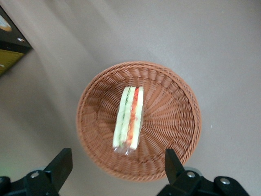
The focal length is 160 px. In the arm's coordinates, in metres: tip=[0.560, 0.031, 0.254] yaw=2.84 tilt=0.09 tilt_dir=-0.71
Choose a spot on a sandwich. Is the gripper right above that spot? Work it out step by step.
Sandwich: pixel (129, 119)
Spot straight below the gripper: (131, 114)
Offset right in the picture: about -0.004 m
Offset up in the picture: about -0.010 m
Picture right, in the arm's axes = (cos(yaw), sin(yaw)) = (cos(2.84), sin(2.84)) = (-0.955, 0.297)
Picture up, in the arm's axes = (-sin(yaw), cos(yaw)) = (-0.297, -0.955)
Move = offset right * picture right + offset up * picture up = -0.004 * (-0.955, 0.297) + (-0.010) * (-0.297, -0.955) = (0.007, 0.008) m
Target = tip + move = (0.560, 0.031) + (0.007, 0.008) = (0.567, 0.039) m
Length of the move = sqrt(0.007^2 + 0.008^2) = 0.011 m
Lined up (within 0.02 m)? 0.011 < 0.02, so yes
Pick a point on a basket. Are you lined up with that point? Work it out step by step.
Basket: pixel (171, 123)
Spot straight below the gripper: (131, 114)
Offset right in the picture: about 0.095 m
Offset up in the picture: about -0.039 m
Picture right, in the arm's axes = (cos(yaw), sin(yaw)) = (cos(2.84), sin(2.84)) = (-0.955, 0.297)
Picture up, in the arm's axes = (-sin(yaw), cos(yaw)) = (-0.297, -0.955)
Move = offset right * picture right + offset up * picture up = 0.095 * (-0.955, 0.297) + (-0.039) * (-0.297, -0.955) = (-0.079, 0.065) m
Target = tip + move = (0.560, 0.031) + (-0.079, 0.065) = (0.481, 0.096) m
Length of the move = sqrt((-0.079)^2 + 0.065^2) = 0.102 m
Lined up (within 0.02 m)? 0.102 >= 0.02, so no
